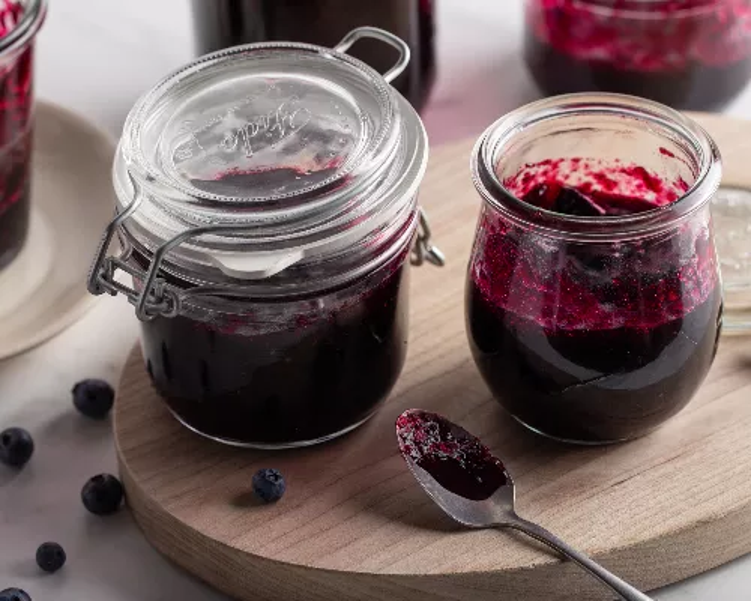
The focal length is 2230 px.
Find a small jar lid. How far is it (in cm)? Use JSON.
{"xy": [268, 160], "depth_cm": 69.7}
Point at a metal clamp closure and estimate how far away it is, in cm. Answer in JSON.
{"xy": [168, 295], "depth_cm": 67.7}
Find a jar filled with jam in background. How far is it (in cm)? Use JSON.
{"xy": [271, 239], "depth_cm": 66.6}
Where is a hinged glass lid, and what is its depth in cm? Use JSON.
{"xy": [263, 123], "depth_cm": 71.3}
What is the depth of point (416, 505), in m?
0.70
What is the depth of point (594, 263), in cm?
67.4
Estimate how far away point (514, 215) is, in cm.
67.4
